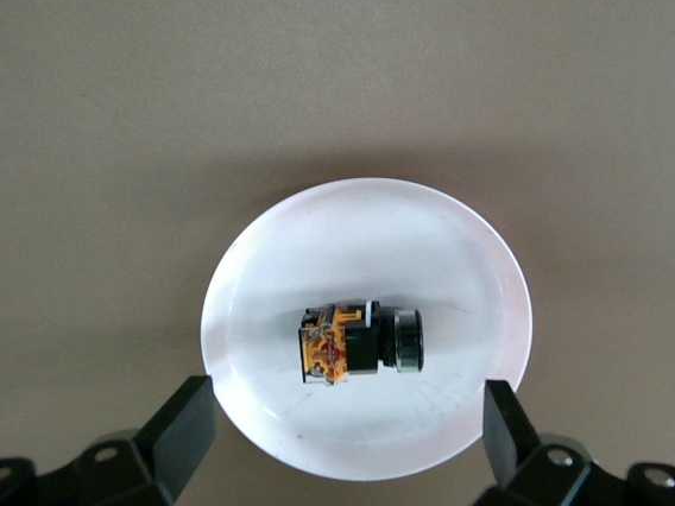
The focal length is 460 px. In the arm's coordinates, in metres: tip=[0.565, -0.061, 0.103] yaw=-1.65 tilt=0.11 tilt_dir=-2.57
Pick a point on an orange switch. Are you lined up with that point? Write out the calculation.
Orange switch: pixel (357, 341)
Where the gripper would land: (350, 289)
Offset right in the image ≈ 0.003 m
Offset up in the image ≈ -0.019 m
Image right, in the arm's axes = (cos(yaw), sin(yaw)) = (cos(-1.65), sin(-1.65)) = (-0.079, -0.997)
Image up, in the arm's axes = (-sin(yaw), cos(yaw)) = (0.997, -0.079)
Move = offset right × image right + offset up × image up = 0.003 × (-0.079, -0.997) + (-0.019) × (0.997, -0.079) = (-0.019, -0.001) m
New position = tip + move = (0.565, -0.061) + (-0.019, -0.001) = (0.546, -0.062) m
Distance to move = √((-0.019)² + (-0.001)²) = 0.019 m
Lined up (within 0.02 m)? 0.019 < 0.02, so yes
